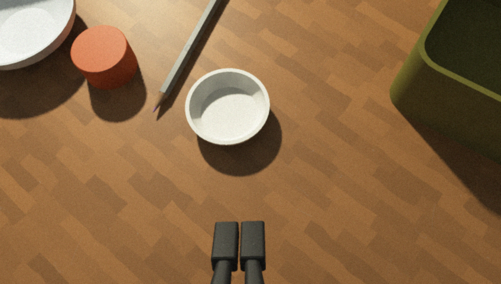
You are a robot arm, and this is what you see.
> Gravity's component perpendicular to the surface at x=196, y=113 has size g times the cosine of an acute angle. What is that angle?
About 51 degrees.
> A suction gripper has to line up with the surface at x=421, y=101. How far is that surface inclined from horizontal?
About 90 degrees.
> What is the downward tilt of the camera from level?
About 69 degrees.
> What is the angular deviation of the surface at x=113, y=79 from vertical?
About 0 degrees.
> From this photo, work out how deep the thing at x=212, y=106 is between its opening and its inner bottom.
About 12 mm.
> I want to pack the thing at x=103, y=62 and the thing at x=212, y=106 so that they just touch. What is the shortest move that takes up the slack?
About 56 mm.
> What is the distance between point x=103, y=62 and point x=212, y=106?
About 89 mm.
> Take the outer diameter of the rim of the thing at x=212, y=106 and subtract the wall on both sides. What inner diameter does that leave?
About 58 mm.
